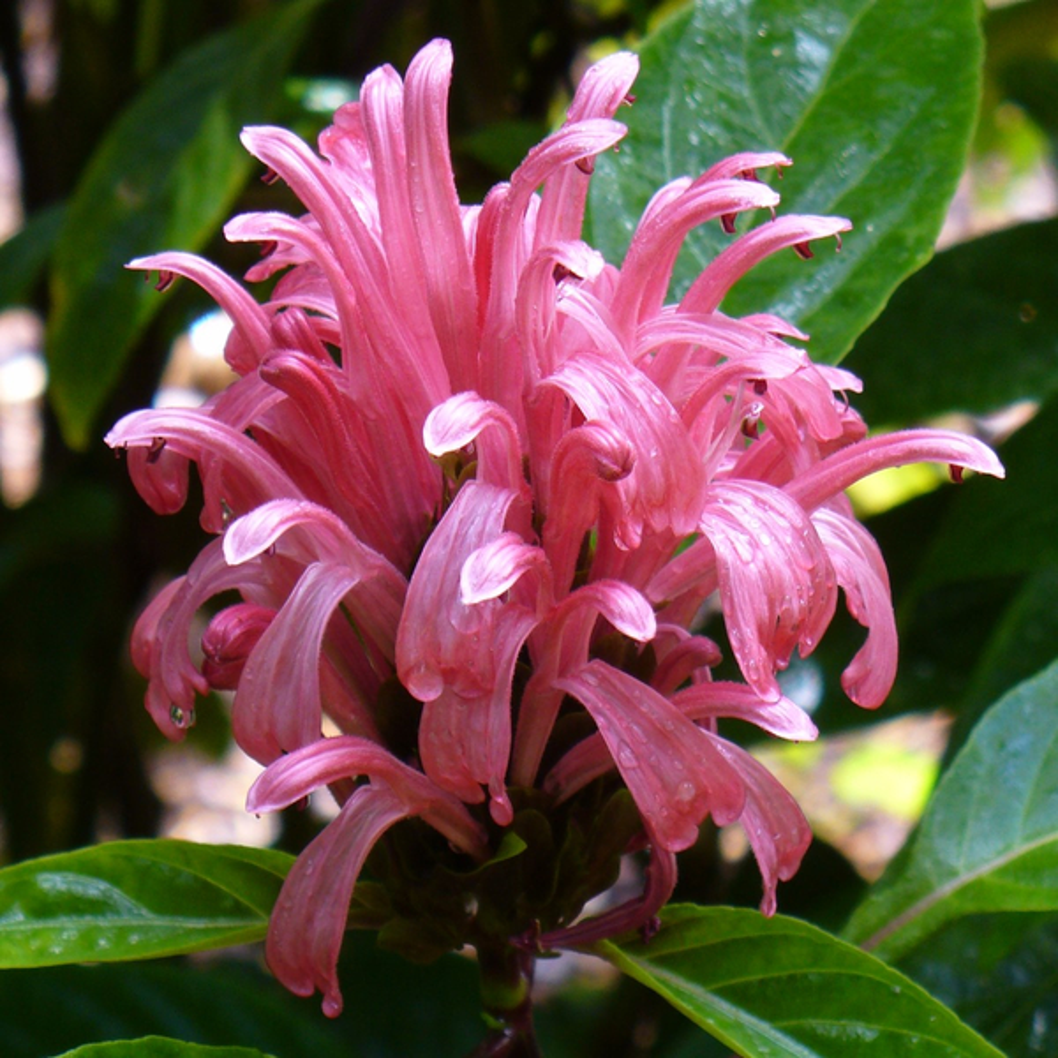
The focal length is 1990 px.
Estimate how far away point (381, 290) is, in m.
0.275
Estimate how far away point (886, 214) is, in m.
0.324
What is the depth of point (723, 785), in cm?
25.0
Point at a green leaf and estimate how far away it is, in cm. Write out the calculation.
Location: (789, 990)
Edge pixels: (605, 944), (997, 1053)
Span in pixels = √((997 − 605)² + (1053 − 944)²) = 407 px
True span ≈ 5.5 cm
Depth = focal length × true span / span in pixels = 1990 × 5.5 / 407 = 26.9 cm
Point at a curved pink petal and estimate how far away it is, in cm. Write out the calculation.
Location: (439, 210)
Edge pixels: (422, 52), (461, 387)
Span in pixels = √((461 − 422)² + (387 − 52)²) = 337 px
True span ≈ 4.6 cm
Depth = focal length × true span / span in pixels = 1990 × 4.6 / 337 = 27.2 cm
